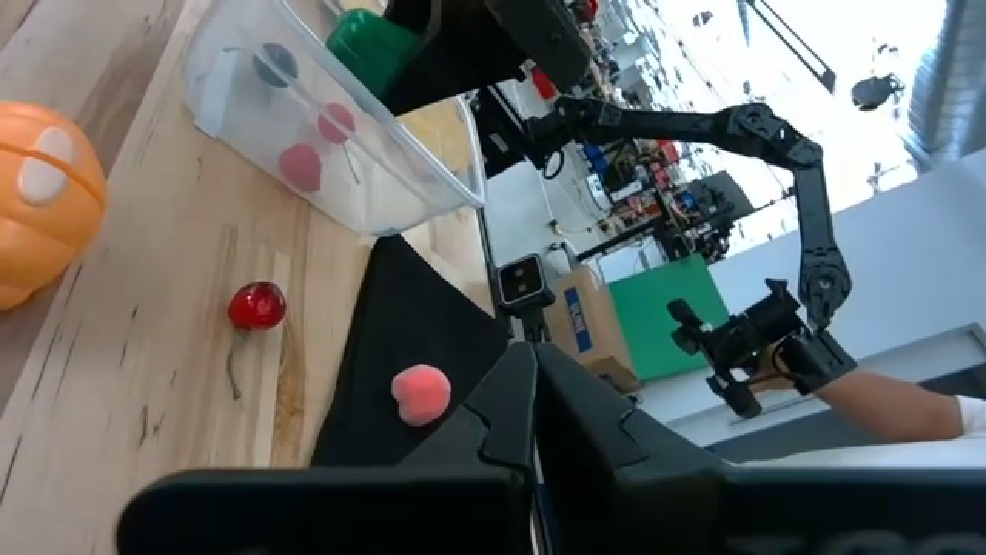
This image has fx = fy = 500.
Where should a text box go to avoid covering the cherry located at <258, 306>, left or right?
Right.

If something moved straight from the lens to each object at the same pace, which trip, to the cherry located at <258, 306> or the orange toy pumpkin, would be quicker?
The orange toy pumpkin.

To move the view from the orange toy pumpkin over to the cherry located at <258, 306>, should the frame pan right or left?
Right.

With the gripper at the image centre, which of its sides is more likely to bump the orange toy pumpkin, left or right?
Left.

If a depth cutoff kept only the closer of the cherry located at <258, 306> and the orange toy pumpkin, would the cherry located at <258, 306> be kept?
No.

